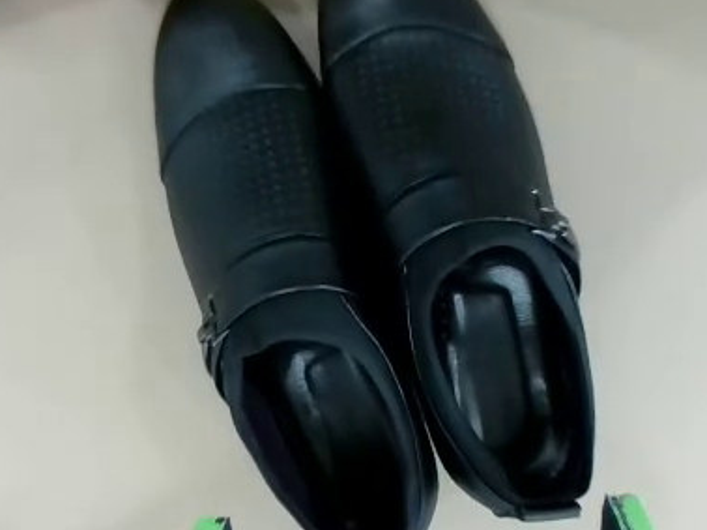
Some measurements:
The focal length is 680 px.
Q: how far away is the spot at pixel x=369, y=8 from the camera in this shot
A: around 27.4 centimeters
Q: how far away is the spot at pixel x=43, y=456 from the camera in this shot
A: around 35.6 centimeters
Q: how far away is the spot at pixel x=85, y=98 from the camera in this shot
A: around 33.0 centimeters
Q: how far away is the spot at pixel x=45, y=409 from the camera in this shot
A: around 35.3 centimeters
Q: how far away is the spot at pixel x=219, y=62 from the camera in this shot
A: around 28.3 centimeters
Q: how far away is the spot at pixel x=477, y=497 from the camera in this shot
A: around 26.0 centimeters
